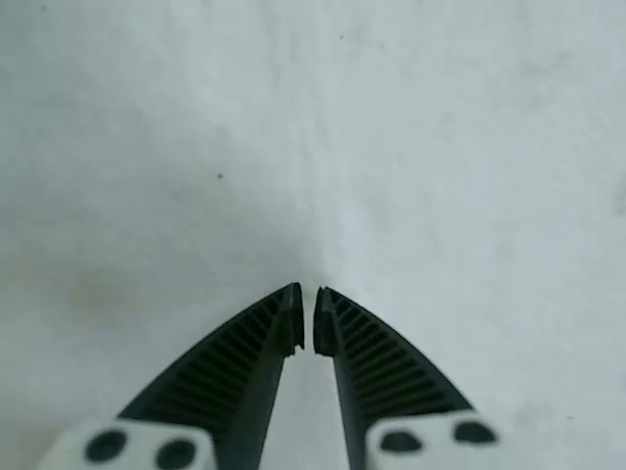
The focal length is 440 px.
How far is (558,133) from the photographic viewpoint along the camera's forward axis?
4.75 inches

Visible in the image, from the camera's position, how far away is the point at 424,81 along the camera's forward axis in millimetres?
115

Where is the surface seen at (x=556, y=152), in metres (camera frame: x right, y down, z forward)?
(0.064, -0.023, 0.122)

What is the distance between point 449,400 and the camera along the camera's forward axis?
84 mm

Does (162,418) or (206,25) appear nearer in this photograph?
(162,418)

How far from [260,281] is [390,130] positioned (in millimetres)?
57

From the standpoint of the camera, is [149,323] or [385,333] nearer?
[385,333]

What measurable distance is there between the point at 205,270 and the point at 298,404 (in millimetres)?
54

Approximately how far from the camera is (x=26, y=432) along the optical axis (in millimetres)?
143

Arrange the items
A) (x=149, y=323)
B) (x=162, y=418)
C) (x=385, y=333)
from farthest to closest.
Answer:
(x=149, y=323), (x=385, y=333), (x=162, y=418)

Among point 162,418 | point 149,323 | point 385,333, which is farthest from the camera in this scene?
point 149,323

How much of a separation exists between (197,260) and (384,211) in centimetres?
5.6

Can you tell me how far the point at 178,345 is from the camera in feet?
0.444

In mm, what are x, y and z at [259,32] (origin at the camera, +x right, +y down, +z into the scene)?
(-16, -50, 110)

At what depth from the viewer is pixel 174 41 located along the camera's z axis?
0.360 ft

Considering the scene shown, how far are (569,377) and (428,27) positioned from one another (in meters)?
0.117

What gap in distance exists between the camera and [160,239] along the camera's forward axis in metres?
0.125

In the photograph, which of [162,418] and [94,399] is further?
[94,399]

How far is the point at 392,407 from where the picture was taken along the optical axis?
0.275 ft

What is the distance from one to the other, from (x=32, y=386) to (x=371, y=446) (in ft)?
0.392

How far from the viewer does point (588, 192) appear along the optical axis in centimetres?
12.6

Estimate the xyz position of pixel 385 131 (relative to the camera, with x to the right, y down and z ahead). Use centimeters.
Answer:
(1.7, -2.8, 11.9)
